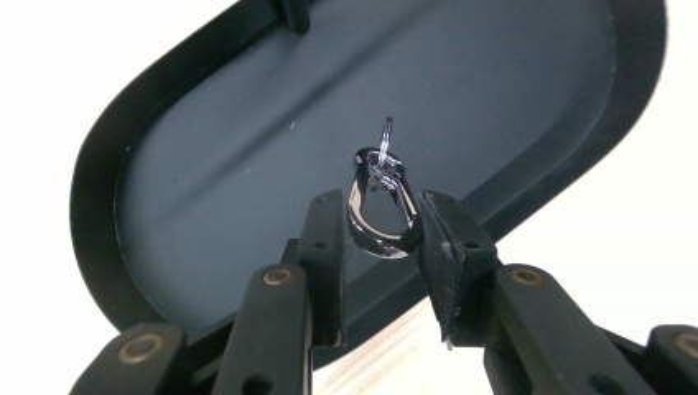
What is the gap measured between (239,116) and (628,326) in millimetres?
239

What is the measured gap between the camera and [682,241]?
197 millimetres

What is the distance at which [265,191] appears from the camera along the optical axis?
185mm

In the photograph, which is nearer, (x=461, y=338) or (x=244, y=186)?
(x=461, y=338)

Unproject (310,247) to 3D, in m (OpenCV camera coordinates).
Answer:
(-0.008, 0.011, 0.077)

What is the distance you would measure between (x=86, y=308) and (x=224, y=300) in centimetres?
7.0

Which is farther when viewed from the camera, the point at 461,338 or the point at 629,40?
the point at 629,40

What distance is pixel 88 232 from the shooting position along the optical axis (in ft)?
0.531

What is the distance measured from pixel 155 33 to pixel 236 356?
187mm

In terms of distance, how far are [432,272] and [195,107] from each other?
0.491 feet

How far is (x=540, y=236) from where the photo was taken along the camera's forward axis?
0.632 ft

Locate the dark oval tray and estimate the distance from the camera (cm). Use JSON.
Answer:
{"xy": [204, 190], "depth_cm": 18.3}

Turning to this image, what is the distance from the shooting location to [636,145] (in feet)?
0.642

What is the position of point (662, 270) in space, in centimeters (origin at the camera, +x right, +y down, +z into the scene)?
(17.5, 4.1, 19.6)

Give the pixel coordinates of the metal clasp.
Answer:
(379,204)

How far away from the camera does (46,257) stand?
180 millimetres

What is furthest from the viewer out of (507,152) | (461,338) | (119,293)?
(507,152)

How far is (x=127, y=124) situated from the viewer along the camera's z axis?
17.1 cm

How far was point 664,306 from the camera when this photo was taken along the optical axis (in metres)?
0.196
